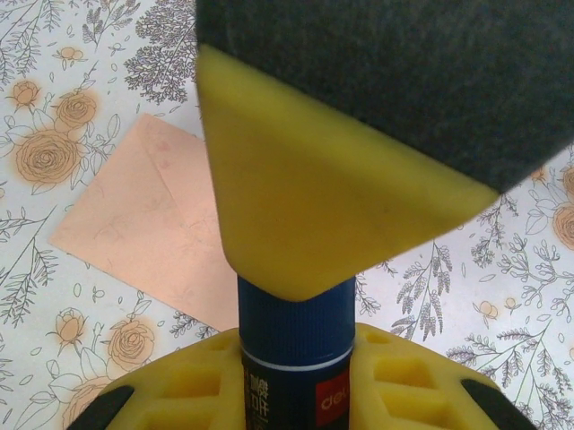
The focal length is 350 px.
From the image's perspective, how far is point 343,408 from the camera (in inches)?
2.88

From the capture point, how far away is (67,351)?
0.207 meters

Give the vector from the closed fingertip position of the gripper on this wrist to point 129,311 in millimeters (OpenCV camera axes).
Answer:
(-102, 26, 124)

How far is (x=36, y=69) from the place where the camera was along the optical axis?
261 millimetres

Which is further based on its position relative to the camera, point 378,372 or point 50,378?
point 50,378

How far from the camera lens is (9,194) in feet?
0.758

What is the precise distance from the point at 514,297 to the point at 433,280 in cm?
6.2

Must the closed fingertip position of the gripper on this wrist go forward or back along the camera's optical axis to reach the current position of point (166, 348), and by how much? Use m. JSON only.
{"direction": "forward", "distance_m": 0.120}

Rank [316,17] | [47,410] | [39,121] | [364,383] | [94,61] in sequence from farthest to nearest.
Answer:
[94,61] > [39,121] > [47,410] > [364,383] > [316,17]

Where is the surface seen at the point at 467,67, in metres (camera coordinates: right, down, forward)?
(0.015, -0.013, 0.030)

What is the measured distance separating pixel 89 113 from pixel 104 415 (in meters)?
0.255

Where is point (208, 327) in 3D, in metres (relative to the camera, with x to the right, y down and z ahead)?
(-0.052, 0.071, 0.220)

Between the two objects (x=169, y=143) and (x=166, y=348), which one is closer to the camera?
(x=166, y=348)

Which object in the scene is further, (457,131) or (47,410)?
(47,410)

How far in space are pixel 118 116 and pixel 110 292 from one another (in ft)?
0.421

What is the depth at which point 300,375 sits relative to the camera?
0.067 m

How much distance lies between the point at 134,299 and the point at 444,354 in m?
0.206

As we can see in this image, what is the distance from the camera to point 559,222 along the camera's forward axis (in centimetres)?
27.3

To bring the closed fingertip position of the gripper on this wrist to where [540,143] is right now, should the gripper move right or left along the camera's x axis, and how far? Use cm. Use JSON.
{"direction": "right", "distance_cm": 2.1}

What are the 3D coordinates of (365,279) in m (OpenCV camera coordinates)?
(0.052, 0.044, 0.241)

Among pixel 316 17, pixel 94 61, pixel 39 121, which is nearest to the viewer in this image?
pixel 316 17

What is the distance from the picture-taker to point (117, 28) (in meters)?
0.281

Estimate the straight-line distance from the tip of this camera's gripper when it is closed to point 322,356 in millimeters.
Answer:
28

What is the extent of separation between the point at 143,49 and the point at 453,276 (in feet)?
0.969

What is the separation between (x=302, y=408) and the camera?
0.225 feet

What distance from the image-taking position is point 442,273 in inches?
9.82

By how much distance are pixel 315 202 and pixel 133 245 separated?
0.217 m
